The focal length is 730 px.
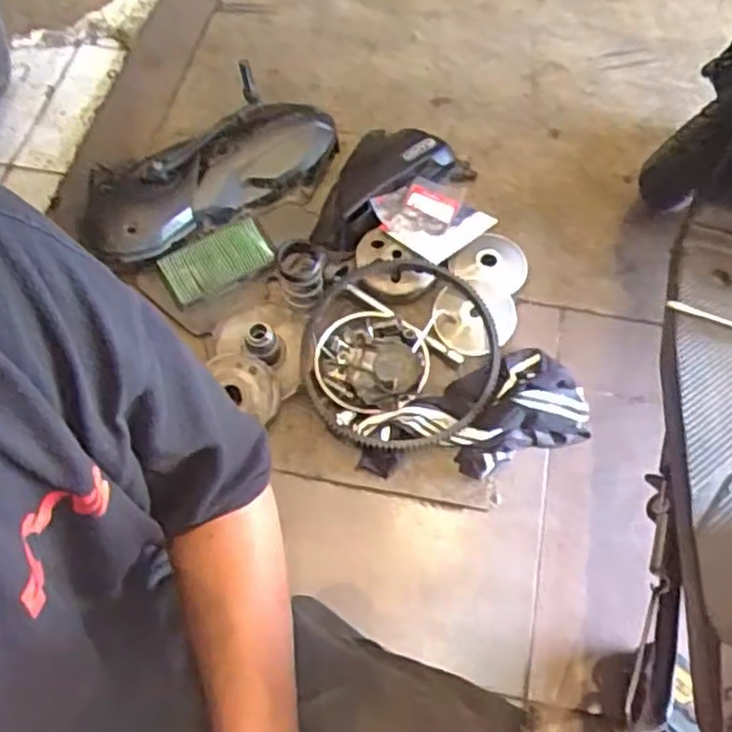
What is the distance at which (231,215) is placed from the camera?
115.7 cm

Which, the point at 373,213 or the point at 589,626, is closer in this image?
the point at 589,626

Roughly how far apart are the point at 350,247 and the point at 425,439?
0.335 meters

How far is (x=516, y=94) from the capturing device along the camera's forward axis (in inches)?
51.93

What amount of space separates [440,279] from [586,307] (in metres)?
0.231

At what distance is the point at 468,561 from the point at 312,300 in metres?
0.421

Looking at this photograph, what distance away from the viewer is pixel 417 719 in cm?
45.8

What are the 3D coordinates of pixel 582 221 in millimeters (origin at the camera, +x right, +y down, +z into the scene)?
(354, -236, 1188)

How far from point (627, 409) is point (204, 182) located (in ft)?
2.400

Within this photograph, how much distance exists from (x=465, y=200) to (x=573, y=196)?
179 mm

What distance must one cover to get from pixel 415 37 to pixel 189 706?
4.390 feet

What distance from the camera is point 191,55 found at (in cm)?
144.7

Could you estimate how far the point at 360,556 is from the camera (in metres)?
0.912

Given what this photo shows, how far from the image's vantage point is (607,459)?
0.985m

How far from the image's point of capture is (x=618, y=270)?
1.136 metres

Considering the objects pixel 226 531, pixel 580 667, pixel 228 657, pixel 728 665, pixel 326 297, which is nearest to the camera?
pixel 228 657

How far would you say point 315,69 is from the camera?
143.6 cm

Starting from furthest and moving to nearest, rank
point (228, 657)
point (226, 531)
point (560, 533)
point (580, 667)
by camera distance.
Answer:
point (560, 533), point (580, 667), point (226, 531), point (228, 657)

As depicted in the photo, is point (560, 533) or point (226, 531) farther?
point (560, 533)

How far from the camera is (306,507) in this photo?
945 millimetres

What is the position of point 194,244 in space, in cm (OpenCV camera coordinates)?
(-26.9, -19.1, 113.6)

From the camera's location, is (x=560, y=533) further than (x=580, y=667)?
Yes

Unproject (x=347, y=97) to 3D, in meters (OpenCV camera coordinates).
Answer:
(-0.037, -0.519, 1.405)
